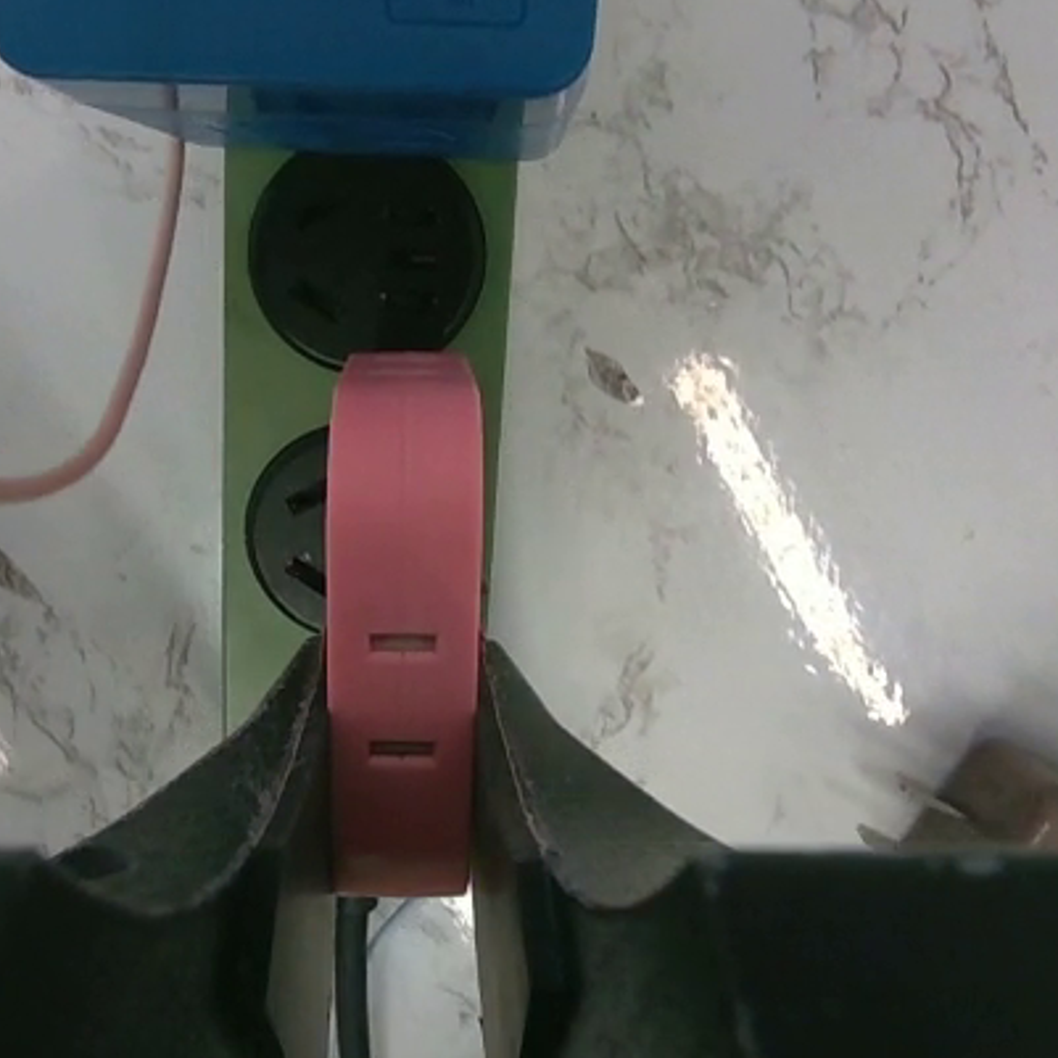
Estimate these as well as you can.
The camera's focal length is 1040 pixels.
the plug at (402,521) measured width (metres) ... 0.018
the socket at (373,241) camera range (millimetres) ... 158
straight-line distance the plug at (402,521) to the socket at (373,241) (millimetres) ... 60
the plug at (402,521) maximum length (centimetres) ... 6.6
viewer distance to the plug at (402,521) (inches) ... 4.6
